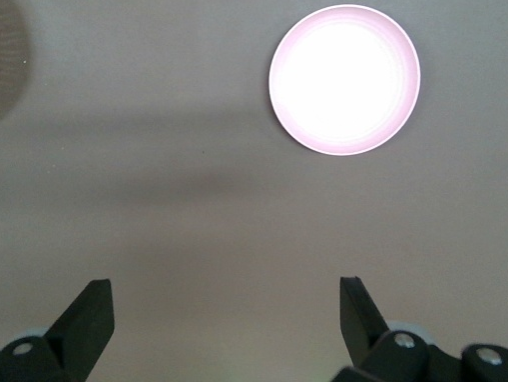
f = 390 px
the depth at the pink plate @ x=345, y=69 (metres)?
0.517 metres or so.
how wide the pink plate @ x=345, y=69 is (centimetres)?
Probably around 19.6 centimetres.
